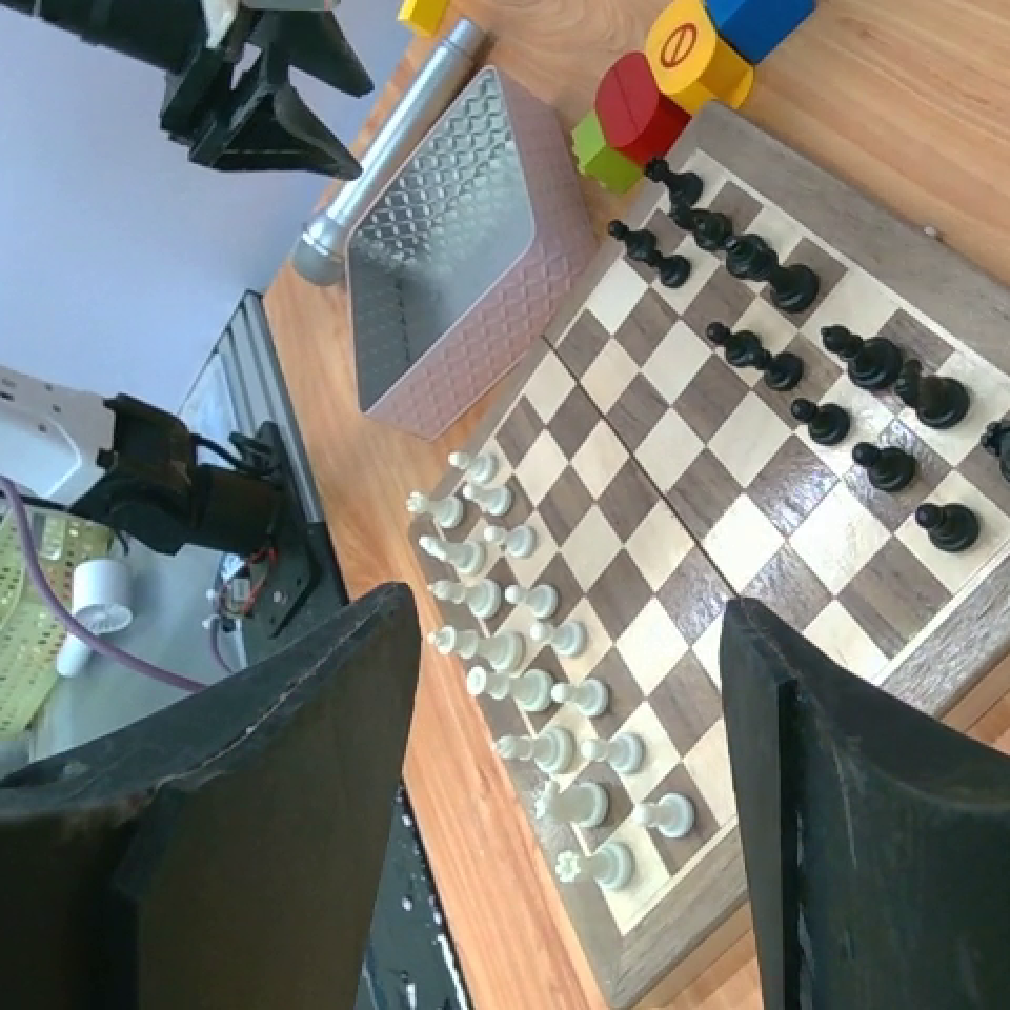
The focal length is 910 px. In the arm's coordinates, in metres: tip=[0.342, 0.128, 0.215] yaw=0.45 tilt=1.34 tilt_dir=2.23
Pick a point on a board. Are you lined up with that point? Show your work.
Board: pixel (687, 506)
Going straight down, the gripper lands at: (1004, 734)
Offset right in the image ≈ -0.106 m
Offset up in the image ≈ 0.100 m
Image right, in the arm's axes = (cos(yaw), sin(yaw)) = (cos(0.45), sin(0.45)) = (0.900, 0.435)
Image up, in the arm's axes = (-sin(yaw), cos(yaw)) = (-0.435, 0.900)
Move = offset right × image right + offset up × image up = -0.106 × (0.900, 0.435) + 0.100 × (-0.435, 0.900) = (-0.139, 0.044) m
New position = tip + move = (0.342, 0.128) + (-0.139, 0.044) = (0.203, 0.172) m
Distance to move = √((-0.139)² + 0.044²) = 0.146 m
Lined up (within 0.02 m)? 0.146 ≥ 0.02, so no
